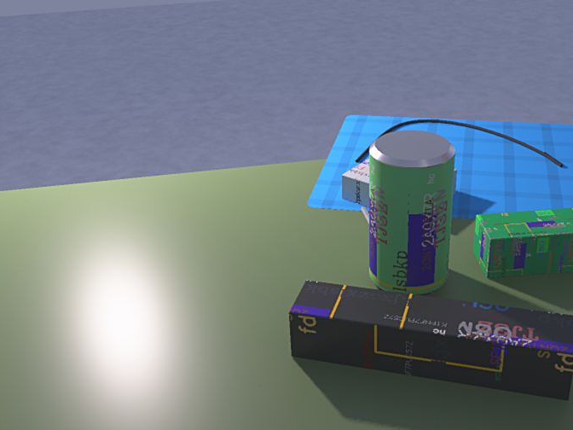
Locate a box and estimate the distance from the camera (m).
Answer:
[436, 338], 0.518 m

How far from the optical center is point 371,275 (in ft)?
2.100

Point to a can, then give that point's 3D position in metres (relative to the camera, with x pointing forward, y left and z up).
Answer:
(410, 211), at (0.583, -0.094, 0.003)

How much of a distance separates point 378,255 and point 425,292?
0.159 feet

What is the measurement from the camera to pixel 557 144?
0.872 m

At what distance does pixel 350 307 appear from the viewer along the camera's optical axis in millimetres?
547

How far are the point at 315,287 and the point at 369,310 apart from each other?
0.048 m

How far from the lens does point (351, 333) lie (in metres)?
0.538

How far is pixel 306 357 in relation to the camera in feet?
1.843

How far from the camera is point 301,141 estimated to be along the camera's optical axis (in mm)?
2937

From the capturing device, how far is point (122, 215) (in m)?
0.774

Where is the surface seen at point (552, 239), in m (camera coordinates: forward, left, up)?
(0.627, -0.219, -0.020)

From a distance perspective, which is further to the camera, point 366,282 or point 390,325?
point 366,282

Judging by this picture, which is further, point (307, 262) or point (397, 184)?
point (307, 262)

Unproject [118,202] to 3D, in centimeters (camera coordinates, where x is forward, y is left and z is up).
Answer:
(79.9, 17.3, 1.3)

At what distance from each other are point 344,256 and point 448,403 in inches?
7.92

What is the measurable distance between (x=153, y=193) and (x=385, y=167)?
321 mm

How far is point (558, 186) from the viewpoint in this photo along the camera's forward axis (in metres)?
0.782
